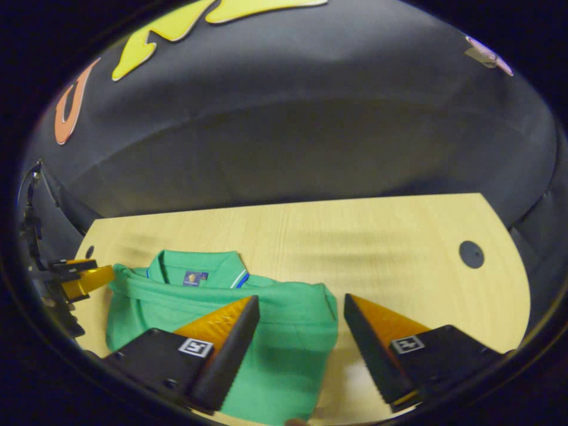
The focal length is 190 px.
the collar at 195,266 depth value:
0.254 m
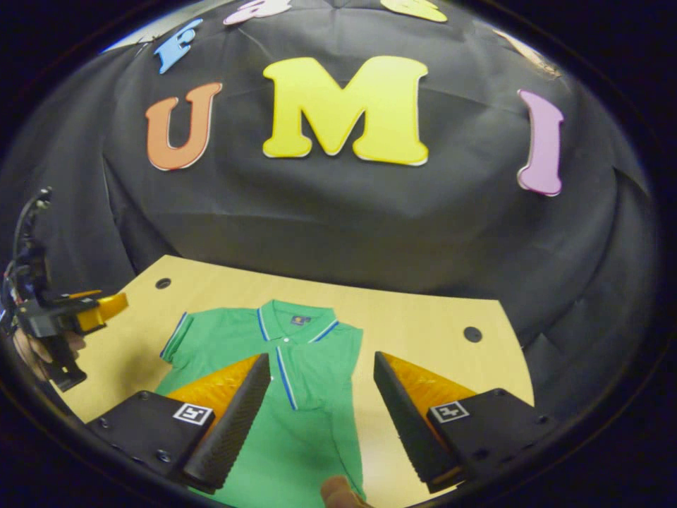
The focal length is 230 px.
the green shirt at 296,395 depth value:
0.298 m
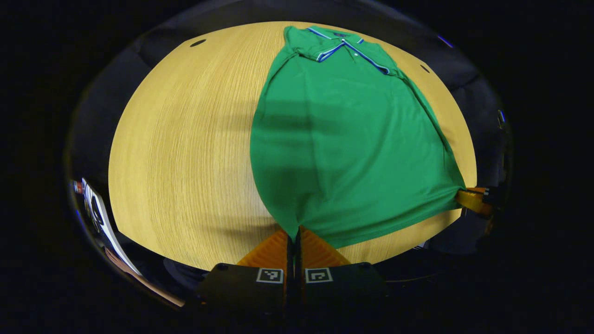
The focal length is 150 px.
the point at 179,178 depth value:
0.184 m
